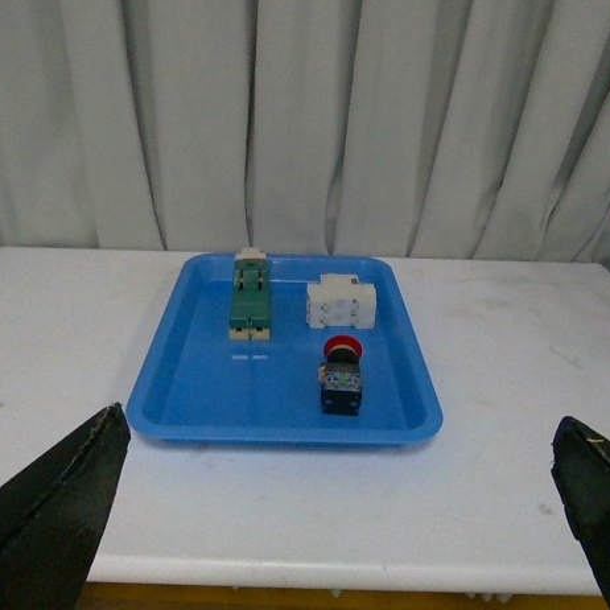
To keep a napkin apart from the blue tray located at <210, 386>, which side of the photo, right or left, should it be placed on? -> Right
In a horizontally flipped print of this photo, which half, right or left, should you tell a friend to check for the part of the blue tray located at <210, 386>? -> Right
